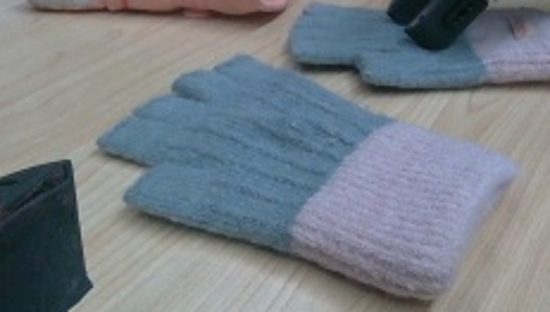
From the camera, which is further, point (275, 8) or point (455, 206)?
point (275, 8)

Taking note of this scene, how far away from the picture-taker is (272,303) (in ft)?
0.52

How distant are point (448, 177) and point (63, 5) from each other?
0.985 ft

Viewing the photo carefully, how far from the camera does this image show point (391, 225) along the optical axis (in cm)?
16.0

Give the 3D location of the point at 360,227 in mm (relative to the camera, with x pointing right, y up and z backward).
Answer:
(27, -23, -162)

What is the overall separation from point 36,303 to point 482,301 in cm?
12.9

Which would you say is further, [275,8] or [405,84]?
[275,8]

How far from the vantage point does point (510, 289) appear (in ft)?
0.53

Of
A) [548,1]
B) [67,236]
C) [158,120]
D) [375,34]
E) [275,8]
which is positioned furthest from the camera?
[548,1]

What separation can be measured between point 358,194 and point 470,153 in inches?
1.86

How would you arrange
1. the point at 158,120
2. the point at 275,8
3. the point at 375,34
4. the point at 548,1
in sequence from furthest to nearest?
the point at 548,1
the point at 275,8
the point at 375,34
the point at 158,120

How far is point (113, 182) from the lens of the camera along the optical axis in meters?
0.21

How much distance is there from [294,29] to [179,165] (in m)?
0.14

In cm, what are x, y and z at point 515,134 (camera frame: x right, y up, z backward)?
(10.9, 1.0, -23.3)

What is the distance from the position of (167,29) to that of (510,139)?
8.65 inches

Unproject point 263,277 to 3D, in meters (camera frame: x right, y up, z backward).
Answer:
(-0.004, -0.039, -0.168)

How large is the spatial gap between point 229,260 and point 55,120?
0.422 feet

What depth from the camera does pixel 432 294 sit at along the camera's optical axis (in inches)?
5.85

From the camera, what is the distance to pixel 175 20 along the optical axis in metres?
0.35

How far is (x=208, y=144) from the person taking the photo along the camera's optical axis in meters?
0.21

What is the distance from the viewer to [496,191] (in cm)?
17.5

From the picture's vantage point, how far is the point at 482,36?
29.0cm

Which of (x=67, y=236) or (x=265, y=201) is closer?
(x=67, y=236)
